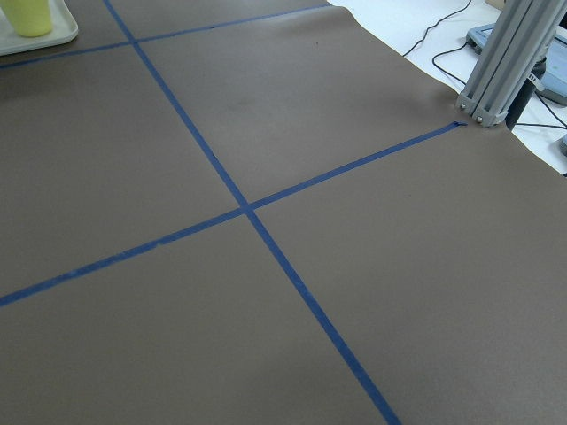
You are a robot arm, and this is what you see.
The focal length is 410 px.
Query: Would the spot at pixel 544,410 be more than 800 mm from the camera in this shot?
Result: No.
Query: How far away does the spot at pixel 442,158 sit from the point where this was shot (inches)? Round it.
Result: 21 in.
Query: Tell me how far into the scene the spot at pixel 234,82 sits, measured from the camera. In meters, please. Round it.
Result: 0.62 m.
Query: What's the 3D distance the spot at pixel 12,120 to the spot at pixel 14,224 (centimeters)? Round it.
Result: 18 cm.
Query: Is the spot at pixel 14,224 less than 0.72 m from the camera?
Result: Yes.
